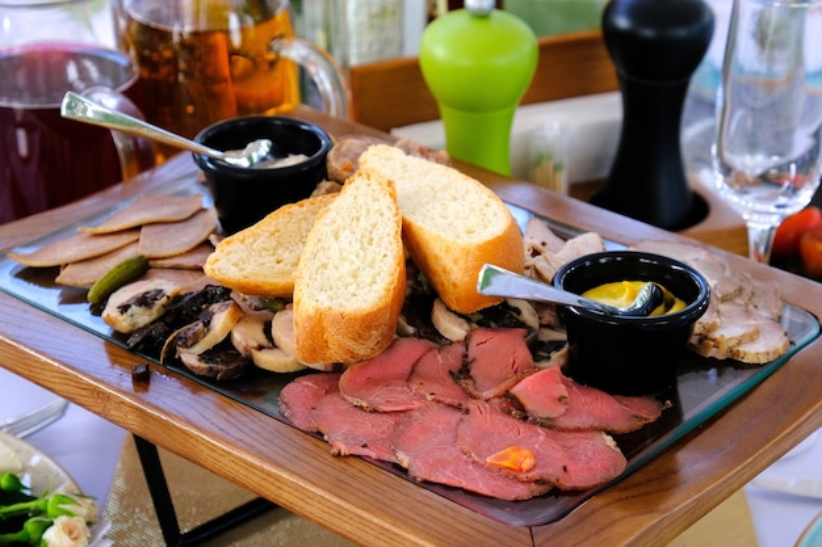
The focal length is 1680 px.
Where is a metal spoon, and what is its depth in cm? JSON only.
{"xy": [158, 134], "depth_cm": 93.8}
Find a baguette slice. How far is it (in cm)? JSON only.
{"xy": [351, 276], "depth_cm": 83.7}
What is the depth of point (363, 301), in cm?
81.8
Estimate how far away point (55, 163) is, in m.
1.137
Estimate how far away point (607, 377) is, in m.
0.799
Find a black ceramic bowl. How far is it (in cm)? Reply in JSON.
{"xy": [629, 336], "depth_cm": 78.2}
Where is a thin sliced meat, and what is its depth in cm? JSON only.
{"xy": [544, 447], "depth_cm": 76.4}
